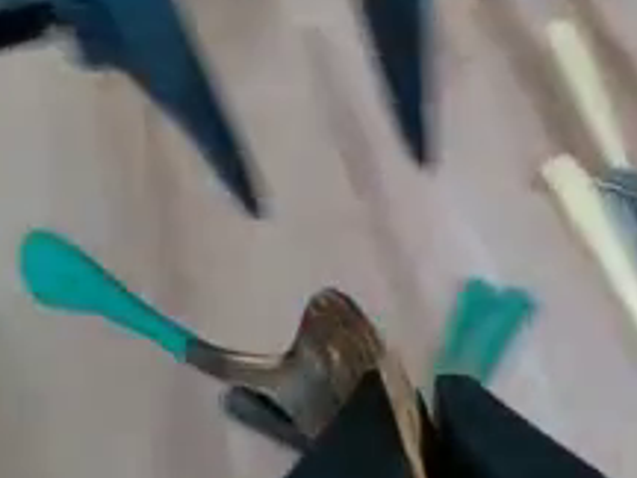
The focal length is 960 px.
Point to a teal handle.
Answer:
(104, 287)

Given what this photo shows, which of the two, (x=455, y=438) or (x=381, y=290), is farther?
(x=381, y=290)

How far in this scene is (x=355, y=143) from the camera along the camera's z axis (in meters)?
0.516

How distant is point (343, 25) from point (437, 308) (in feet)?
0.659

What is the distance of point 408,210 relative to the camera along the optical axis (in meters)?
0.487

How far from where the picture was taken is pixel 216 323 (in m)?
0.462

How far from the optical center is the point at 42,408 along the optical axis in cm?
44.3

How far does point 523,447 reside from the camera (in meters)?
0.084

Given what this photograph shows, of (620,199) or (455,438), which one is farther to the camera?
(620,199)

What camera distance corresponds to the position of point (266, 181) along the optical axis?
507mm

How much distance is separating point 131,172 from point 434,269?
0.174 m

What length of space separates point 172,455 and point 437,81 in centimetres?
25.2

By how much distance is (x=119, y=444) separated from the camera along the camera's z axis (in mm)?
430

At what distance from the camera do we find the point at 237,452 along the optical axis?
423 millimetres

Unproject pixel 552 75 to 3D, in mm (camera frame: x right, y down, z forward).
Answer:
(130, -90, 529)

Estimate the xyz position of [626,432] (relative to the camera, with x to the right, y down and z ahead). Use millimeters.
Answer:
(133, 83, 409)

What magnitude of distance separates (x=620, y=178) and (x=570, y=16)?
125 mm
